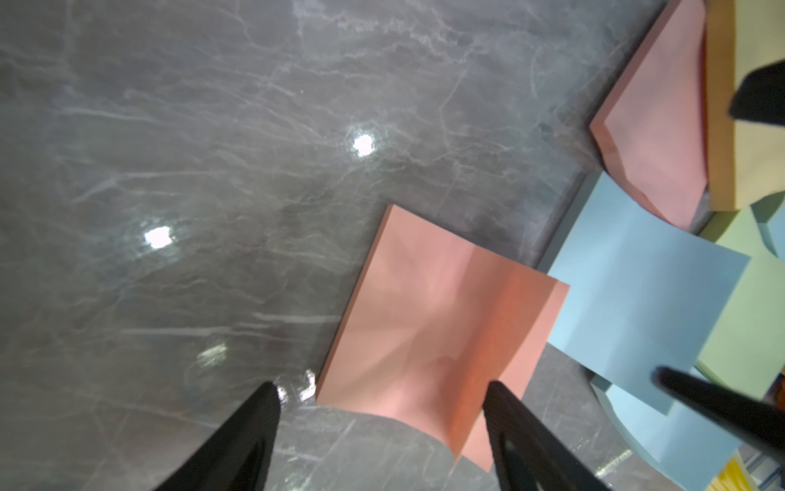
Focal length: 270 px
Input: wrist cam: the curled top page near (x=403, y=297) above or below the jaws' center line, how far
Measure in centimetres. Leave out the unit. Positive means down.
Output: -2.0
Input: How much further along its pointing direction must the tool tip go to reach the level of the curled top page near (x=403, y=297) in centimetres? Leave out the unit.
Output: 2.6
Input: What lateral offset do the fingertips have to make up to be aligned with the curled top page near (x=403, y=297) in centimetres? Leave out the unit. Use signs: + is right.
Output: +0.8
